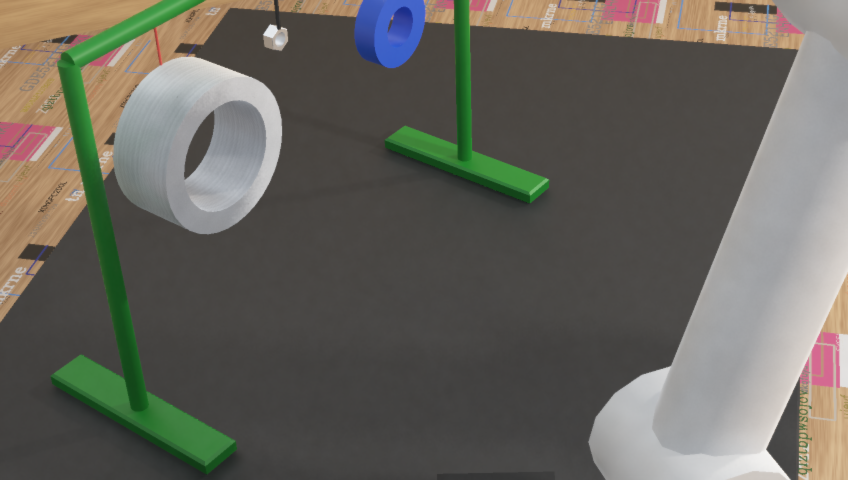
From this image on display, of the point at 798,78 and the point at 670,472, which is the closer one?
the point at 798,78

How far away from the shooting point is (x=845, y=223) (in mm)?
677

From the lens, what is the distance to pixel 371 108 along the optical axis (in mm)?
1349

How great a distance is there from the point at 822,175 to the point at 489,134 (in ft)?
2.148

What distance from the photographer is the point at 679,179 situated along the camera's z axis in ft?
4.043

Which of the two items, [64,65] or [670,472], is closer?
[670,472]

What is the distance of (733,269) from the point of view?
2.325 feet

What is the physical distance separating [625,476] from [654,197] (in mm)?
471

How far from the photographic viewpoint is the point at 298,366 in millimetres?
1048

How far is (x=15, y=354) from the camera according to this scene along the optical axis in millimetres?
1071

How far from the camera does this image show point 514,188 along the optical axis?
121.1 centimetres

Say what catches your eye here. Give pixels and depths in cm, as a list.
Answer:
- nut (275,38): 98.5 cm

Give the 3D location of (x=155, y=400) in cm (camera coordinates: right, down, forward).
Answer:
(-19.3, 11.5, 100.6)

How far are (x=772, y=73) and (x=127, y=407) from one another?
2.385ft

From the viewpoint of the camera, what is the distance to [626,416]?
78.9cm

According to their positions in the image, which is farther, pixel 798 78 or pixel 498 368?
pixel 498 368

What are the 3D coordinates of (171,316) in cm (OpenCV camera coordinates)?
(-19.9, 6.0, 110.2)

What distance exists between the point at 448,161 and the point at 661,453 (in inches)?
20.91
